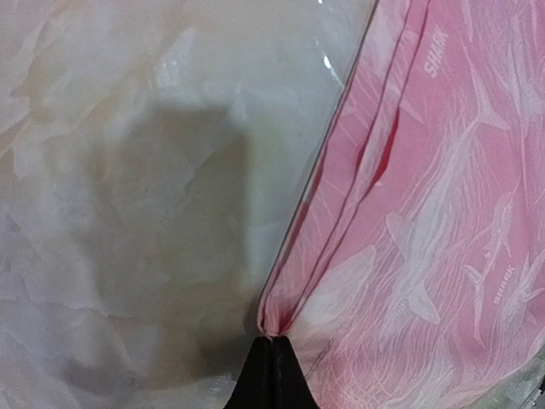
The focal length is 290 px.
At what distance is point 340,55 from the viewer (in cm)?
9.0

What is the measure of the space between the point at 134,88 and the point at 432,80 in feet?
0.37

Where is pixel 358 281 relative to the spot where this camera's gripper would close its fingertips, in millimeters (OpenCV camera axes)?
(33, -22, 11)

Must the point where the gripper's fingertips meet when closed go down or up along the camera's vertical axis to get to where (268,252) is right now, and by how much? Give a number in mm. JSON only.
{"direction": "up", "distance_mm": 36}

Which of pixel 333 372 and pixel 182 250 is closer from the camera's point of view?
pixel 182 250

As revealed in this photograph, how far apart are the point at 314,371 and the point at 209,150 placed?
0.09 m

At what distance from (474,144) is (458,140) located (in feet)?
0.05

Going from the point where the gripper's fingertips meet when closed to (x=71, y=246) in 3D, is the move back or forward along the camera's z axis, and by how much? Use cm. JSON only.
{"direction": "back", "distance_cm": 1.9}

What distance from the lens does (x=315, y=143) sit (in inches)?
3.60

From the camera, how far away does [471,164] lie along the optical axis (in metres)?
0.12

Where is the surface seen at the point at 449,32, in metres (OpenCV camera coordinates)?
(0.084, -0.079, 0.103)

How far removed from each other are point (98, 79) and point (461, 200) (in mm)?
153

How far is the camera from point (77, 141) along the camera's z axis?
0.07m

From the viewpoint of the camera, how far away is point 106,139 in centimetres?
7.3

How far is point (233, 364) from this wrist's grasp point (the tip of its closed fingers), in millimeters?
16

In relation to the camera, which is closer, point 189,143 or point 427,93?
point 189,143

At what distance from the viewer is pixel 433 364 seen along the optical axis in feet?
0.41

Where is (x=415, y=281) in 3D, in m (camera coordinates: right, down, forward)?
(0.064, 0.036, 0.113)

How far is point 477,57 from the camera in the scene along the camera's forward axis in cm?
11.1

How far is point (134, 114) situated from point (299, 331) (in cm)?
9.1

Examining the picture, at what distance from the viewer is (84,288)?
0.250 feet

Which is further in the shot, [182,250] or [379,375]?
[379,375]

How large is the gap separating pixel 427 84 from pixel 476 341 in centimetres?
15.2

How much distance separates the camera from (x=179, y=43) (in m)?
0.07

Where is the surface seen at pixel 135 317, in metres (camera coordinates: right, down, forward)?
(-0.044, 0.038, 0.082)
